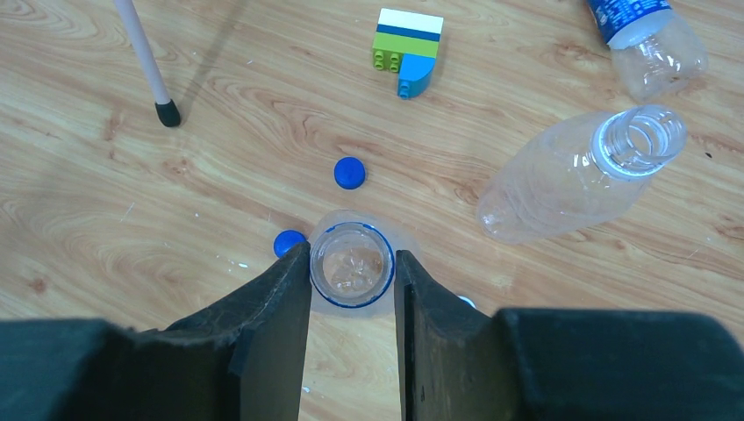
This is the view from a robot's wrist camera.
Prompt: In standard image pixel coordinates, would the check x(the bottle at column 577, row 175) < x(the blue cap at column 349, row 174) pass?
Response: No.

Prompt: From the viewpoint of someone looking back toward the camera, is the bottle at column 577, row 175 left of the blue cap at column 349, row 174?
Response: Yes.

